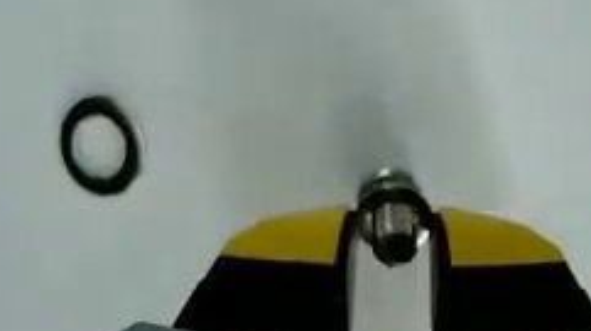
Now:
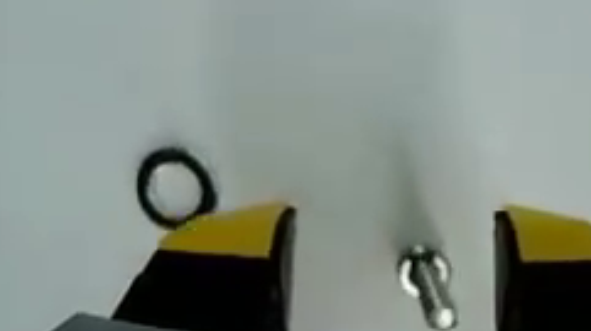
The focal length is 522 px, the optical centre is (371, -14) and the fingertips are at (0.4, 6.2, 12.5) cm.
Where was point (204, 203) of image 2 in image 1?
[129, 157]
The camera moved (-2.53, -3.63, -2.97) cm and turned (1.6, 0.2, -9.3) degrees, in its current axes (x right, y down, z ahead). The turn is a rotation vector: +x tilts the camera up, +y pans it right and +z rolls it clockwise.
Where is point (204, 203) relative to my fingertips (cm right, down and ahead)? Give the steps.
Match in image 1: (129, 157)
Lens distortion: too large to triangulate
Depth by eye ≈ 18.4 cm
Right of the camera ≈ -6.6 cm
Down from the camera ≈ 8.5 cm
Offset = (right, down, depth) − fingertips = (-6.6, 8.5, 18.4) − (0.4, 6.2, 12.5) = (-7.0, 2.3, 5.9) cm
Between the fingers? no
